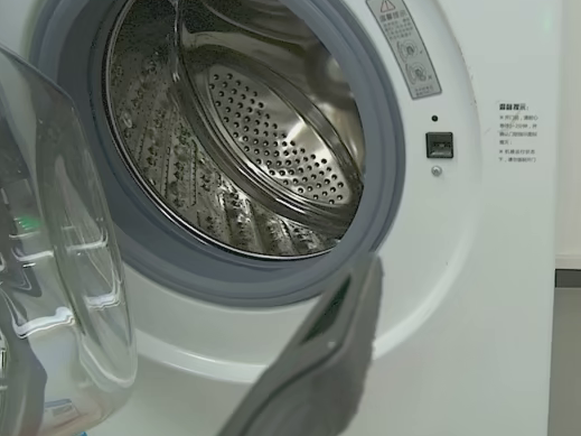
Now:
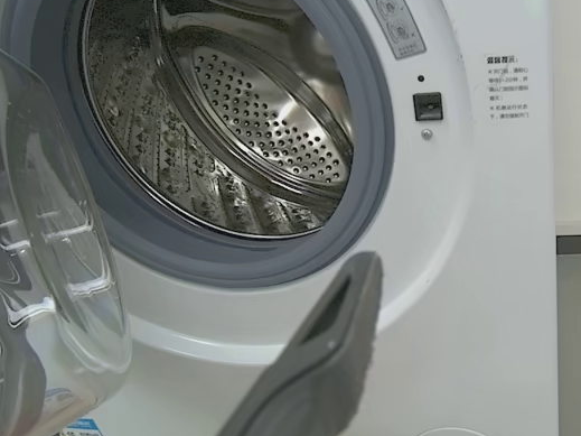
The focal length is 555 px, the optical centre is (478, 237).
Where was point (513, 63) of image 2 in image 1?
[524, 110]
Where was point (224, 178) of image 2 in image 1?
[229, 194]
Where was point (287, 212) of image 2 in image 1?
[288, 231]
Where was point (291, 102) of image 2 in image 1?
[301, 124]
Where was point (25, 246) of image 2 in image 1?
[46, 257]
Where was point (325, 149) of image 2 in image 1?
[330, 171]
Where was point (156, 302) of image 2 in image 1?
[158, 315]
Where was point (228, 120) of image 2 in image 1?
[238, 137]
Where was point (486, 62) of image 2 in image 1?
[498, 108]
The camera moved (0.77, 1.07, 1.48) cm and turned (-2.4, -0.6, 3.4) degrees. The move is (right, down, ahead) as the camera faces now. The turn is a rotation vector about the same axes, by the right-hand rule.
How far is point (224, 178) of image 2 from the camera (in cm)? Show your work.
In image 1: (229, 194)
Lens distortion: small
With the camera's turn undone = (229, 194) rotated by (2.4, 0.6, -3.4) degrees = (232, 185)
Shift in x = 232 - 224 = 8 px, too small to triangulate
Estimated depth ≈ 78.1 cm
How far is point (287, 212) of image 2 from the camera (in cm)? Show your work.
In image 1: (288, 231)
Lens distortion: small
With the camera's turn undone = (288, 231) rotated by (2.4, 0.6, -3.4) degrees = (294, 219)
Shift in x = 294 - 287 = 7 px, too small to triangulate
Estimated depth ≈ 79.8 cm
